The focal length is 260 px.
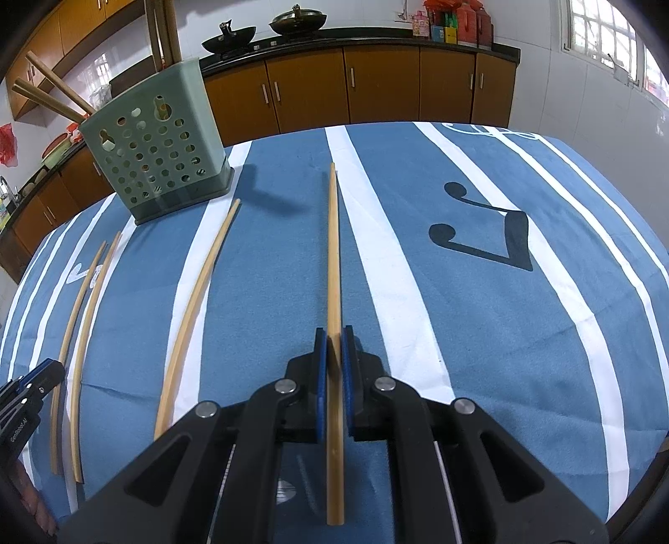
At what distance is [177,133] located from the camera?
0.17 m

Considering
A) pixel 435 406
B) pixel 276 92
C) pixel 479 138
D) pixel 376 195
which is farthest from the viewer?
pixel 276 92

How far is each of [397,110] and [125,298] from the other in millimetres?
1484

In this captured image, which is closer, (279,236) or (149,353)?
(149,353)

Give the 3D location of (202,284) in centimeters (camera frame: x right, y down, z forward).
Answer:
(-9.0, 0.8, 16.1)

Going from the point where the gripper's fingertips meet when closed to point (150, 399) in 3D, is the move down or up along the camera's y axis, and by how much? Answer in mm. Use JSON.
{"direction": "down", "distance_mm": 40}

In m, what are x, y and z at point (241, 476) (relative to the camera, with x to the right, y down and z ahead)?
(-0.019, 0.043, 0.039)

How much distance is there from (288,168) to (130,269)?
0.625 feet

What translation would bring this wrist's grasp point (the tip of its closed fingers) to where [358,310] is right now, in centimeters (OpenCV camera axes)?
(1.2, -1.6, 1.2)

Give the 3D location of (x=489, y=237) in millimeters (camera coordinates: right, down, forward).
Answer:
(117, -26, 166)

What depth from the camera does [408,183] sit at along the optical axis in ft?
0.71

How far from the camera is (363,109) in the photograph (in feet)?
3.83

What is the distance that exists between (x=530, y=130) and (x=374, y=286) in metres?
1.83

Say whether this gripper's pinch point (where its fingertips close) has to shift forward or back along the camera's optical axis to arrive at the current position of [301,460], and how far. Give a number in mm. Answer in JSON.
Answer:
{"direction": "back", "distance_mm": 36}

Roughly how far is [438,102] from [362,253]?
1514 millimetres

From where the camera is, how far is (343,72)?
3.260 feet

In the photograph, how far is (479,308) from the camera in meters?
0.13

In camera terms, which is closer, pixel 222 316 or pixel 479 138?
pixel 222 316

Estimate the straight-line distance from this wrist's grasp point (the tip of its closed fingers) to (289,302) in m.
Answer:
0.04

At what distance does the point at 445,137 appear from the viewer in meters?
0.29

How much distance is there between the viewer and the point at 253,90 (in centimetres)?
98.2

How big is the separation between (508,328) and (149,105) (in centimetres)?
31.1

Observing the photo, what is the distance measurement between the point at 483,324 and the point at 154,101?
11.47 inches

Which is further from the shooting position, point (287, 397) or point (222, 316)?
point (222, 316)

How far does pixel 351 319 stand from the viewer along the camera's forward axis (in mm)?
138

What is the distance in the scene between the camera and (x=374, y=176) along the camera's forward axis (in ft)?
0.74

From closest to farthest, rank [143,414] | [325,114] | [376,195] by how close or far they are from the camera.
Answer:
[143,414]
[376,195]
[325,114]
